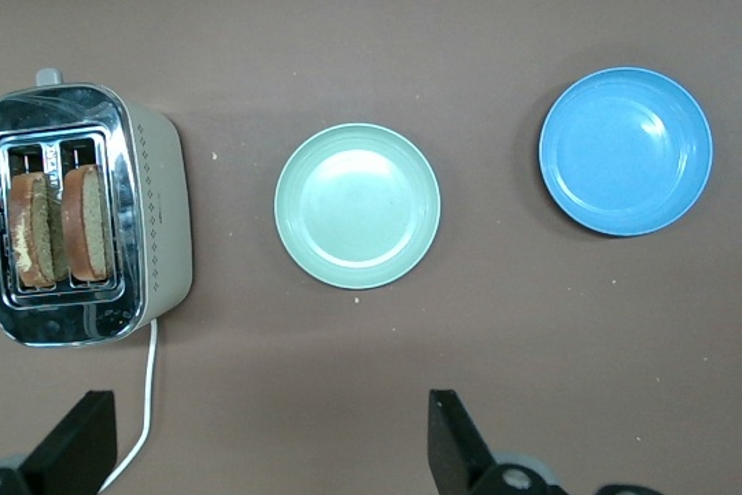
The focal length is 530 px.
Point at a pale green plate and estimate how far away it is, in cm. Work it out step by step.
Location: (355, 191)
Edge pixels: (274, 206), (439, 206)
Size in the image = 439 - 274 = 165 px
Real size ≈ 19.7 cm
Distance from the camera = focal length × real size / size in the image = 530 × 19.7 / 165 = 63.3 cm
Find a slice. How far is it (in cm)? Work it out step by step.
Location: (81, 188)
Edge pixels: (79, 167), (89, 280)
Size in the image = √((89 - 79)² + (280 - 167)²) = 113 px
Real size ≈ 10.1 cm
Distance from the camera = focal length × real size / size in the image = 530 × 10.1 / 113 = 47.4 cm
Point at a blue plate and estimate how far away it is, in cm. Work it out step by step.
Location: (624, 136)
Edge pixels: (539, 151), (712, 151)
Size in the image = 712 - 539 = 173 px
Real size ≈ 19.5 cm
Distance from the camera = focal length × real size / size in the image = 530 × 19.5 / 173 = 59.7 cm
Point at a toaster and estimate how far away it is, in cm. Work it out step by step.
Location: (54, 126)
Edge pixels: (75, 83), (95, 343)
Size in the image = √((95 - 75)² + (343 - 83)²) = 261 px
Real size ≈ 24.6 cm
Distance from the camera = focal length × real size / size in the image = 530 × 24.6 / 261 = 50.0 cm
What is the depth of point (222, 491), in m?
0.671
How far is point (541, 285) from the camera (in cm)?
64.6
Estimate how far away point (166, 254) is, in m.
0.564
